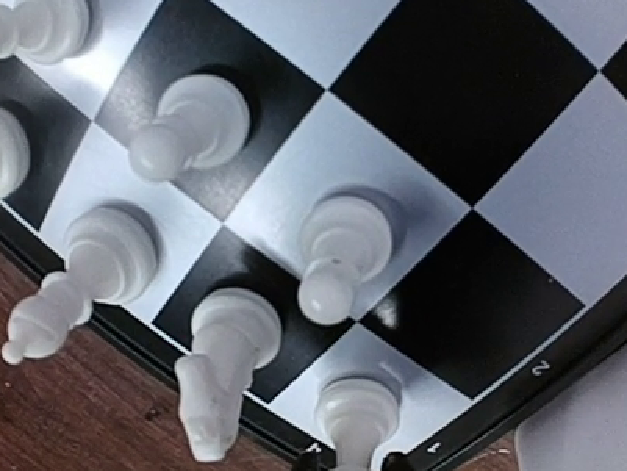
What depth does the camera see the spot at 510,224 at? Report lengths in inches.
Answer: I'd say 3.4 inches.
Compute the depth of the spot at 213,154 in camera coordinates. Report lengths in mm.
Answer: I'd estimate 83 millimeters.
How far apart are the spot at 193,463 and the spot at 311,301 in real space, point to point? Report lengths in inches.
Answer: They're about 4.4 inches apart.
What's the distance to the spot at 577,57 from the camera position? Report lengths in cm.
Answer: Maybe 7.3 centimeters.
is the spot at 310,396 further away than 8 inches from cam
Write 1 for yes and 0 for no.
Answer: 0
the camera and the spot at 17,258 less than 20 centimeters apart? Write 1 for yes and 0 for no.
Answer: 1
